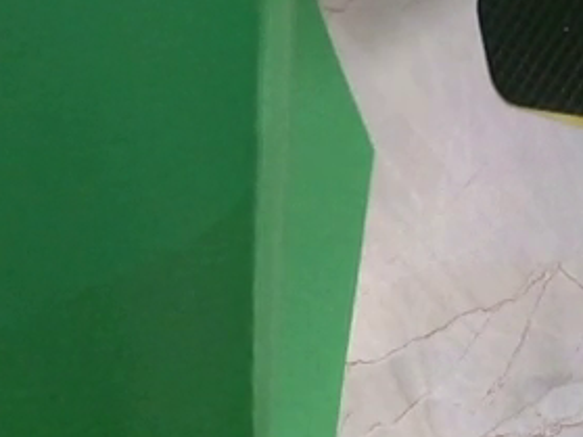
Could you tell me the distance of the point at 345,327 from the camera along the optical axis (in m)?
0.148

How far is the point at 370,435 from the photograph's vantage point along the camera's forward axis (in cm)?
14.9

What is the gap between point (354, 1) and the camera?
0.530 feet

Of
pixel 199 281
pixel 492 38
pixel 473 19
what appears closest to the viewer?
pixel 492 38

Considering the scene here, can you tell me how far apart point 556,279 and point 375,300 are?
0.218ft

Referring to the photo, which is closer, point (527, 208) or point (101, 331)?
point (101, 331)

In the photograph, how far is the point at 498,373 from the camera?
0.586ft

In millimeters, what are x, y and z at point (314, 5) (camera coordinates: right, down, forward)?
(4, -39, 154)

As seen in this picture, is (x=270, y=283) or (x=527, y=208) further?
(x=527, y=208)

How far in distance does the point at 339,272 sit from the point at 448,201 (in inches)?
1.46

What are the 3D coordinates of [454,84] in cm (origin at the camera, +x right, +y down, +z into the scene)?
(3.5, -2.9, 18.1)

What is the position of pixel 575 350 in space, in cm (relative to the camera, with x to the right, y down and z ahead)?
(6.9, 3.2, 20.2)

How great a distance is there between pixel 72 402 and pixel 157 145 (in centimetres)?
4.0

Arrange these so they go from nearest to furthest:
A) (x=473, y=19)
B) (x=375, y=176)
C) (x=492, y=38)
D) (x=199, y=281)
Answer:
1. (x=492, y=38)
2. (x=199, y=281)
3. (x=375, y=176)
4. (x=473, y=19)

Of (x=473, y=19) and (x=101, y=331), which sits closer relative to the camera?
(x=101, y=331)

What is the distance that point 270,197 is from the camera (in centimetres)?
13.9

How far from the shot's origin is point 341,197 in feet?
0.499

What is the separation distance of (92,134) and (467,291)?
9.1cm

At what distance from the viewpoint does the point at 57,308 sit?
0.109m

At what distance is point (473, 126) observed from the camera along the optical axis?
0.184 metres

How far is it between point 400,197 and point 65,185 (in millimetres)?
73

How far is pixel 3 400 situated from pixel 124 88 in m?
0.048

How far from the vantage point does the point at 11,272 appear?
106 millimetres
